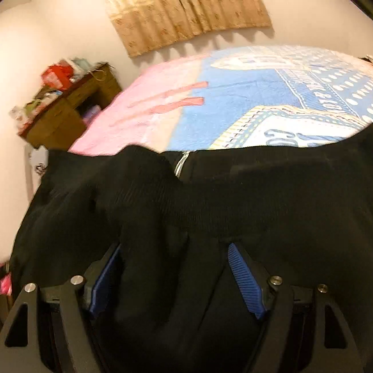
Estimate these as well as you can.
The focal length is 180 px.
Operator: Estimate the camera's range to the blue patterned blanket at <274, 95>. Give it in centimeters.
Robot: 31.0 centimetres.
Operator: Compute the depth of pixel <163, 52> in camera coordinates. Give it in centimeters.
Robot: 140.0 centimetres.
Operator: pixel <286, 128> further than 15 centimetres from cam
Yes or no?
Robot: Yes.
